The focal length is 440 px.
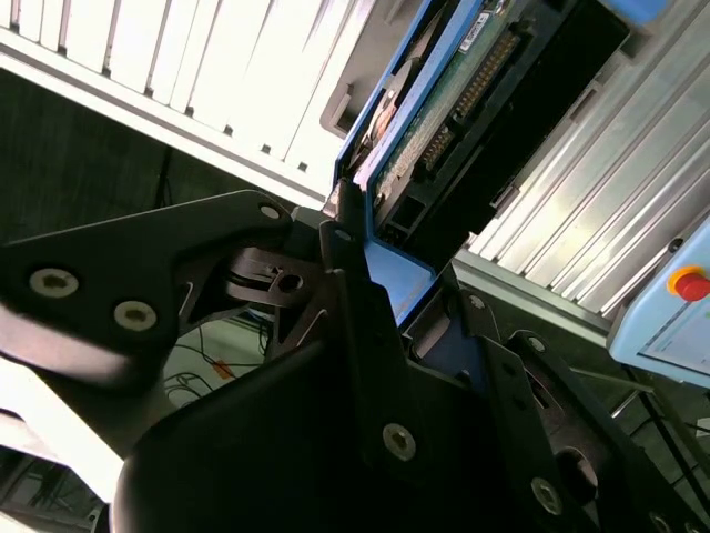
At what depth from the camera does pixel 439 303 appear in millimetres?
131

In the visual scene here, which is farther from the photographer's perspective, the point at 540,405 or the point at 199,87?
the point at 199,87

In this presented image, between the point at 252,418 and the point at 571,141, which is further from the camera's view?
the point at 571,141

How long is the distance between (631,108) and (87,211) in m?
1.46

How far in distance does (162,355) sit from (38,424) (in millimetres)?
24

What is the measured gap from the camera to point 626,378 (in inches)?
60.34

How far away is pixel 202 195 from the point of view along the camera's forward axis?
4.373 feet

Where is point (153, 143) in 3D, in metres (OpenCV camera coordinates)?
(-0.573, -0.344, 1.249)

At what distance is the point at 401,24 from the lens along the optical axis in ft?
1.20

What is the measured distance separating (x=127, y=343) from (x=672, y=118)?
50.1 cm

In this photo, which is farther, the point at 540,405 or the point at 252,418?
the point at 540,405

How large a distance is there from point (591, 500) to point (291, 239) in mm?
90

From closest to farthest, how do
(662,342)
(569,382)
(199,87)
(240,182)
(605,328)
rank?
(569,382) → (199,87) → (662,342) → (605,328) → (240,182)

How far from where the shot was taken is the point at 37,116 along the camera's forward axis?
122.5 centimetres

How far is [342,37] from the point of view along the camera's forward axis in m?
0.38

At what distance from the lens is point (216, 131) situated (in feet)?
1.41

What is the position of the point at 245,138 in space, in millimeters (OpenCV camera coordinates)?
(-106, -124, 432)

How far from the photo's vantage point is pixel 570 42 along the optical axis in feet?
0.34

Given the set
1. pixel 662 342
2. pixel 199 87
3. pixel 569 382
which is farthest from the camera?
pixel 662 342

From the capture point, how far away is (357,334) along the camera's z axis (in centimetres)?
8.3

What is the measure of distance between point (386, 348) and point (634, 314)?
0.50 meters

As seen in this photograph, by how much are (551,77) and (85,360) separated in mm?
116

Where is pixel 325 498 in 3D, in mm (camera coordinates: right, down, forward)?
(-4, 32, 60)
